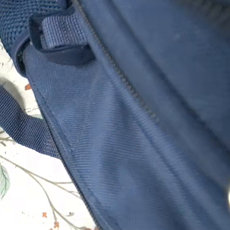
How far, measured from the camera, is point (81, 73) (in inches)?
5.88

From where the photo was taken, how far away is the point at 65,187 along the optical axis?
0.574 feet

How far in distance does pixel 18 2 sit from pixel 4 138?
0.292 feet

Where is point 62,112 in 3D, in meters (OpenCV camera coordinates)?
(-0.028, -0.001, 0.148)

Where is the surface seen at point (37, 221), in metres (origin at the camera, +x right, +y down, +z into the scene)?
(-0.048, 0.064, 0.166)

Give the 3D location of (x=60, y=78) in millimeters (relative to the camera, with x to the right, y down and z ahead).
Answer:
(-30, -19, 155)

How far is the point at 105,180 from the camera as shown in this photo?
131 millimetres

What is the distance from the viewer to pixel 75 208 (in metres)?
0.169

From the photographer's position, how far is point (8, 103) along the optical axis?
0.190 m

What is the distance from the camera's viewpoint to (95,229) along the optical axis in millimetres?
164

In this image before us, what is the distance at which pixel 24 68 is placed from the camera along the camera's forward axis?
0.178 meters

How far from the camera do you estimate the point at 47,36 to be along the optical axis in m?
0.144

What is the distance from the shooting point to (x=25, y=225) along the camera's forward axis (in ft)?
0.542
